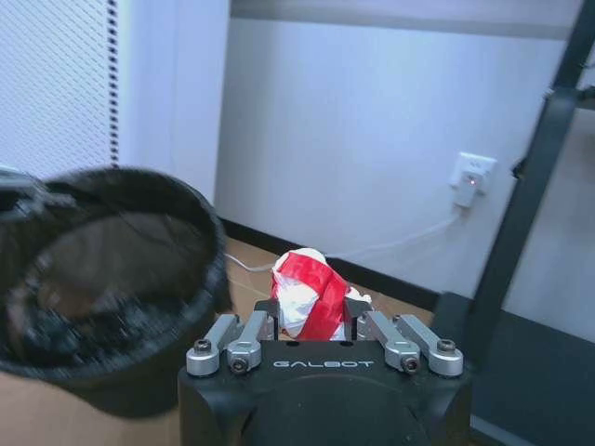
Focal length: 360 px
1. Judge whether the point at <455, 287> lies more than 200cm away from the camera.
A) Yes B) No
B) No
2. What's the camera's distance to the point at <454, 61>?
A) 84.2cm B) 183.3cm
A) 84.2cm
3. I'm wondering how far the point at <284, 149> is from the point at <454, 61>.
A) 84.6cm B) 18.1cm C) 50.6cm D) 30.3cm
C) 50.6cm
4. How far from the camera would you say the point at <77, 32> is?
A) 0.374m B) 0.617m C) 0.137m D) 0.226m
B) 0.617m
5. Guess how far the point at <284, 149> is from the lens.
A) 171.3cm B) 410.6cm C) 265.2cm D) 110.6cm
D) 110.6cm
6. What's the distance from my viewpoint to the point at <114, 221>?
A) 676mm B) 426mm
B) 426mm
